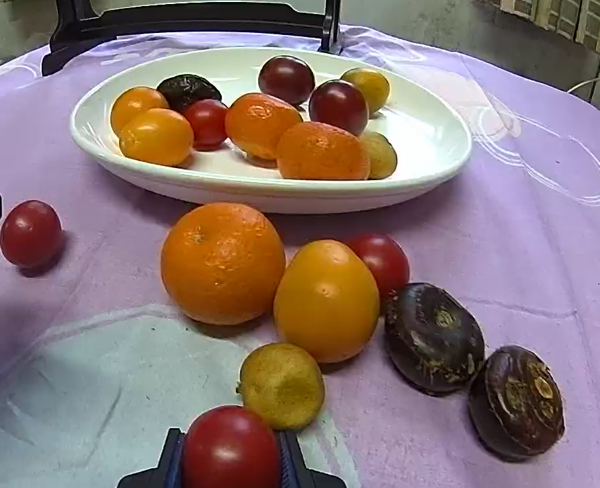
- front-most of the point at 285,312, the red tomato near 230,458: the red tomato near 230,458
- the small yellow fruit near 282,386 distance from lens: 11.5 cm
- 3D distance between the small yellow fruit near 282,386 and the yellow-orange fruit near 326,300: 3.0 cm
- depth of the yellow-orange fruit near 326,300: 12.8 cm
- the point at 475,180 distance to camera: 26.5 cm
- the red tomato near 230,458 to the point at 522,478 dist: 10.6 cm
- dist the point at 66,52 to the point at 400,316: 54.8 cm
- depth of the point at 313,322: 12.8 cm
